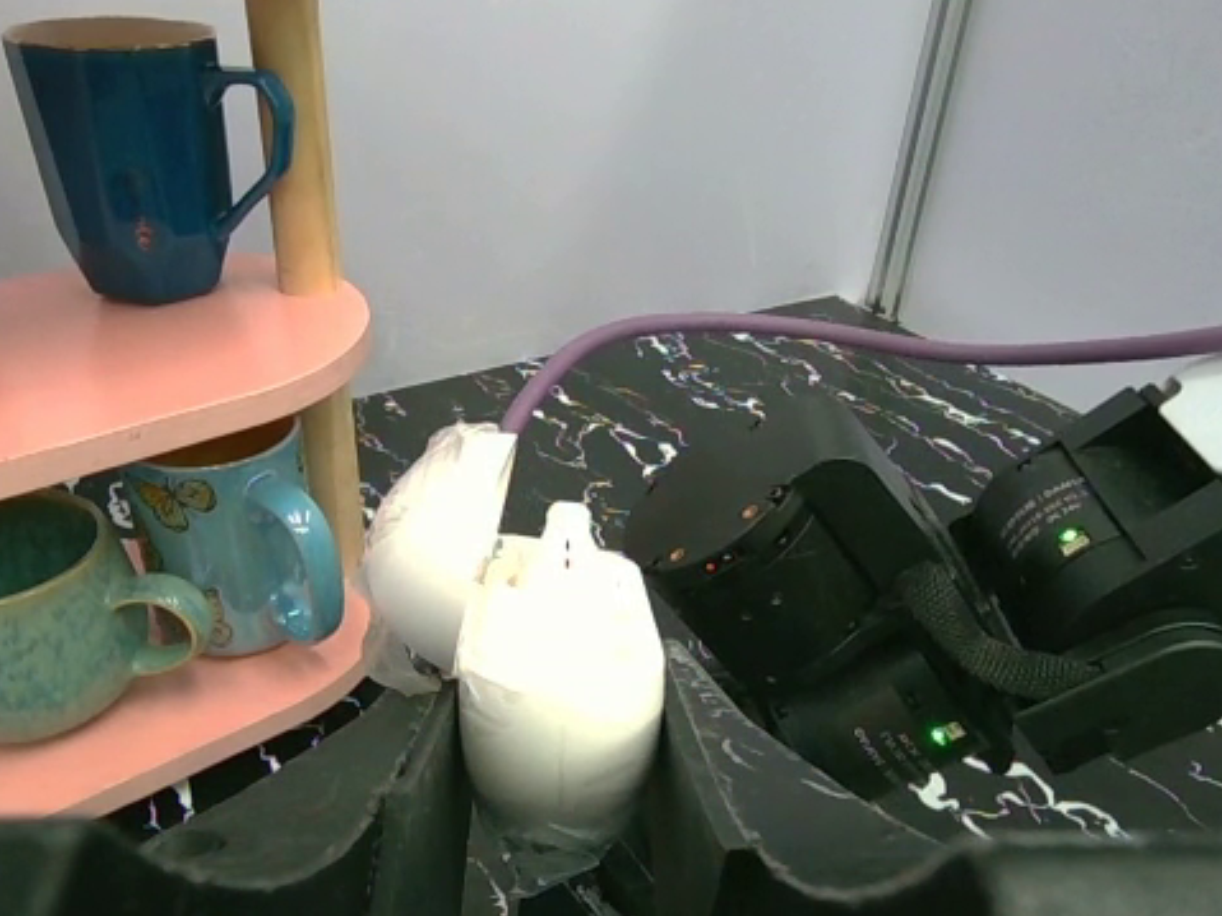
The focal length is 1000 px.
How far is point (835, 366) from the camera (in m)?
0.895
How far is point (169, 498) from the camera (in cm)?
44.4
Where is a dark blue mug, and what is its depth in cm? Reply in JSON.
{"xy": [118, 90], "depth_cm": 39.0}
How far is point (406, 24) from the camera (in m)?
0.677
